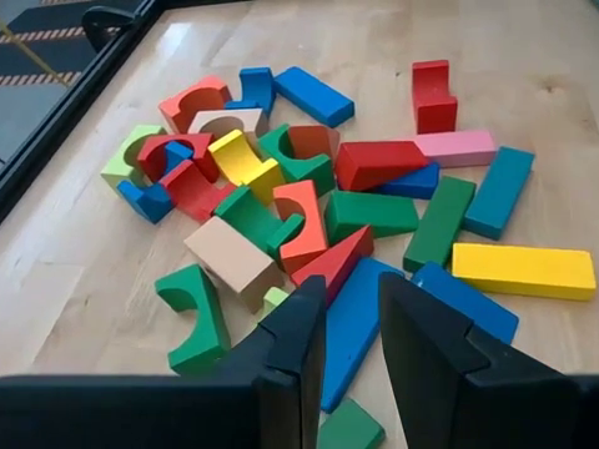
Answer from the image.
Would the yellow bar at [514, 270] appear on the left or right if this photo were shown unmirrored?
a: left
b: right
b: right
If you number the objects in this photo along a horizontal line so that the plain wooden block at [240, 263] gets a smaller number than the green block at [442, 218], do you start counting from the left or right?
a: left
b: right
a: left
Going left to right through the image, is the plain wooden block at [240, 263] the first of the plain wooden block at [240, 263] and the yellow bar you would count?
a: no
b: yes
b: yes
If we cropped this photo down to only its left half, would the green block at [442, 218] still be in it?
a: no
b: yes
a: no
